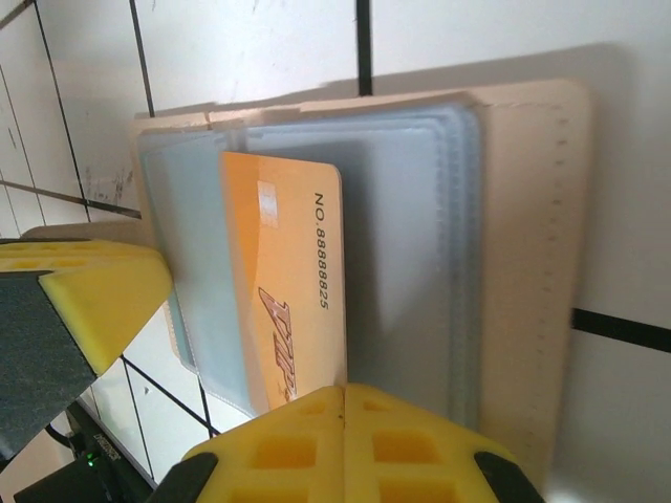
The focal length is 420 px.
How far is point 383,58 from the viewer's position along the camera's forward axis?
83 mm

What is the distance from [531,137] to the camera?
0.064 meters

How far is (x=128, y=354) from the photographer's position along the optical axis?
250 millimetres

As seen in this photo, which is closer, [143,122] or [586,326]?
[586,326]

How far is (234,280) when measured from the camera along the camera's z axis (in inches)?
4.96

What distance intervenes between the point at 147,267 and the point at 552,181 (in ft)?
0.417

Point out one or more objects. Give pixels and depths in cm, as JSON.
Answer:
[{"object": "yellow card", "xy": [288, 294], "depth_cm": 10.3}]

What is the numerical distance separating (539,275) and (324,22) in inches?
2.70

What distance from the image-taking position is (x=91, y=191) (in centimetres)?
21.6

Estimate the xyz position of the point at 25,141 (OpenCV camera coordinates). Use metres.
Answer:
(-0.209, -0.077, 0.276)

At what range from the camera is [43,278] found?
4.53 inches

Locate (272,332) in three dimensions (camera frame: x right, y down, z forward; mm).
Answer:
(-17, 21, 114)

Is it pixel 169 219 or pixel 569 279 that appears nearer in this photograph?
pixel 569 279

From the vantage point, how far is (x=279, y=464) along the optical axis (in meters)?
0.072

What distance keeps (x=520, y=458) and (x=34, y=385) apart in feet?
0.428

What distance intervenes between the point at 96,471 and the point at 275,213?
34.1cm

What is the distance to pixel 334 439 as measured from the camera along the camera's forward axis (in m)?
0.067
